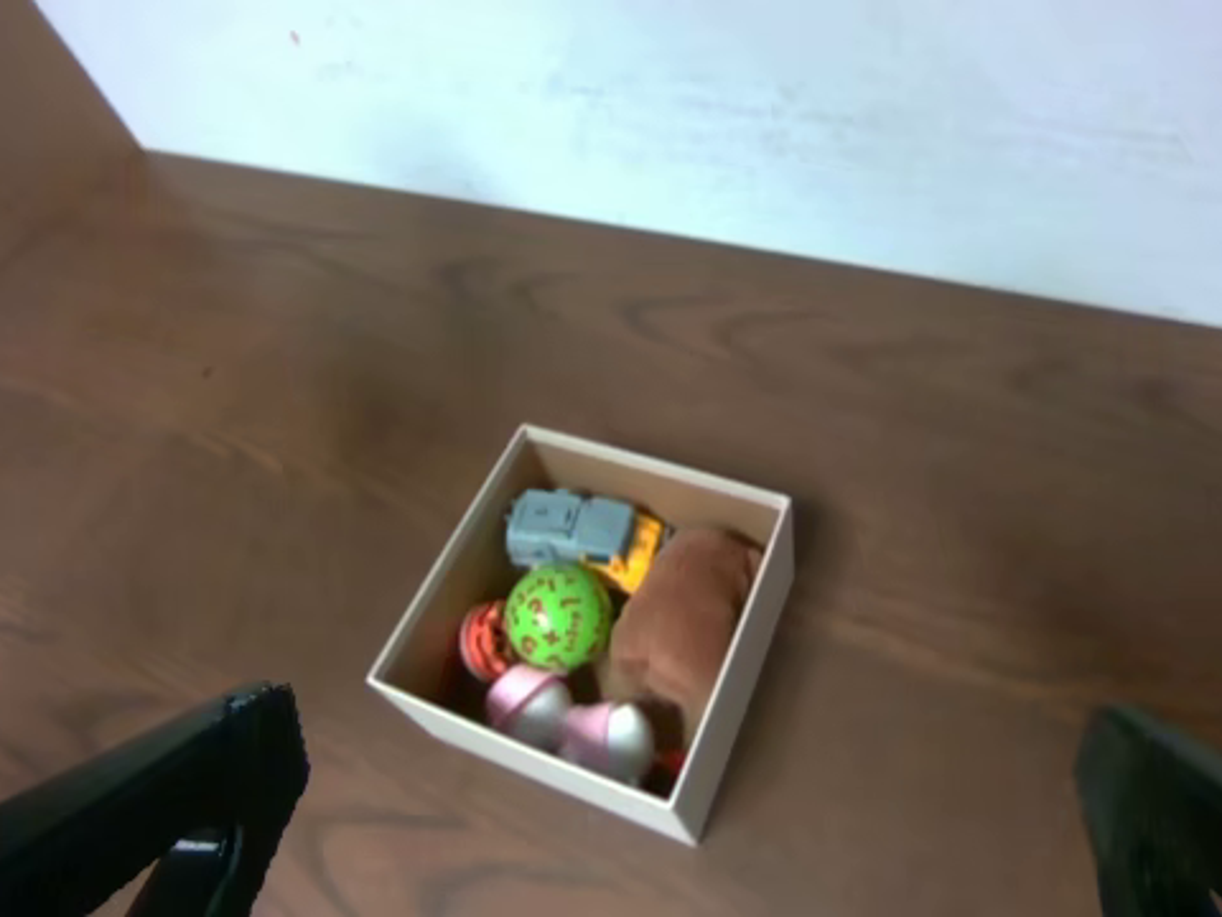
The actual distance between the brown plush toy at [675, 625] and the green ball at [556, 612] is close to 3.0 inches.
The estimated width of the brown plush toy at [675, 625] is 2.4 inches.
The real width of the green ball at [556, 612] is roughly 2.5 inches.
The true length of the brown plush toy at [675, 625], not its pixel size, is 4.1 inches.
